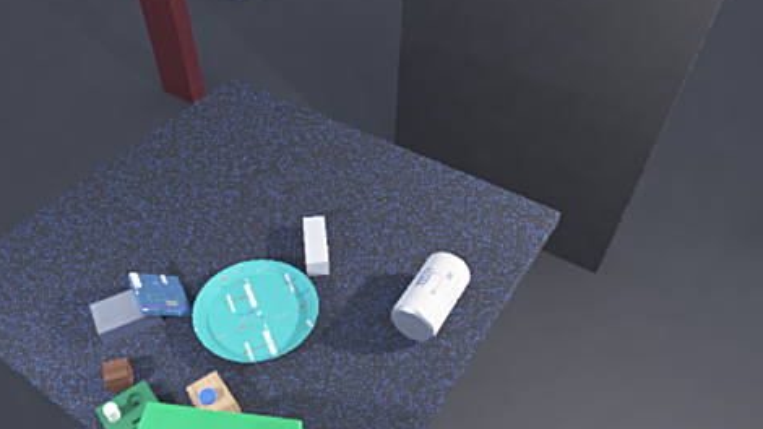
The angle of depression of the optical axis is 45 degrees.
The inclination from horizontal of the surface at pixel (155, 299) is 35 degrees.
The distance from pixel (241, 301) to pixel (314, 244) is 6in.
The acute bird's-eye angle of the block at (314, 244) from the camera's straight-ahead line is 10 degrees.
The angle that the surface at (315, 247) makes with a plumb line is 90 degrees.
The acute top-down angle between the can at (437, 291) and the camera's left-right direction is 60 degrees.
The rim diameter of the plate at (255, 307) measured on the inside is 7in.
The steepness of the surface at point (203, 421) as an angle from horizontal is 0 degrees.
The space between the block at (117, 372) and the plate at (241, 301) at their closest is 4in.
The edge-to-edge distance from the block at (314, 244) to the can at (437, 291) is 5in.
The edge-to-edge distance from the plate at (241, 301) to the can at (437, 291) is 4in.
